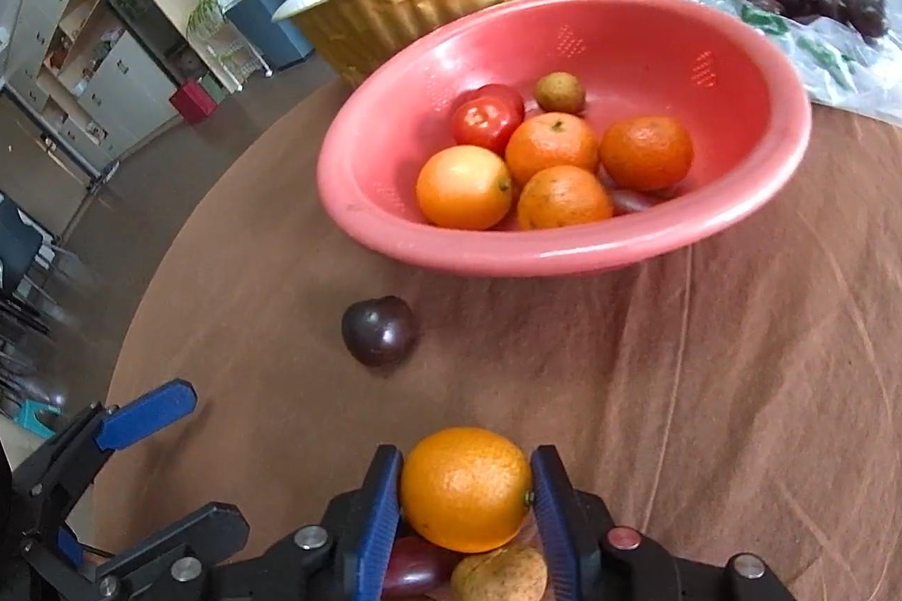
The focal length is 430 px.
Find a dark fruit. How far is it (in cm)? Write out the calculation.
Location: (379, 328)
Endpoints: (343, 338), (416, 325)
Size in pixels = sqrt((416 - 343)^2 + (338 - 325)^2) = 74 px
Real size ≈ 2.9 cm
Depth = focal length * real size / size in pixels = 430 * 2.9 / 74 = 16.9 cm
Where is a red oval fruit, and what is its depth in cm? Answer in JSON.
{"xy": [485, 123], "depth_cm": 16.9}
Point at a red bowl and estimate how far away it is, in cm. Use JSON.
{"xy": [645, 53], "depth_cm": 16.7}
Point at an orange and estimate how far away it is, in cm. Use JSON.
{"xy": [465, 481], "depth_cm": 10.4}
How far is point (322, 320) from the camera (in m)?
0.197
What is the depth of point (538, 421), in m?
0.141
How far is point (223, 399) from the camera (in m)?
0.200
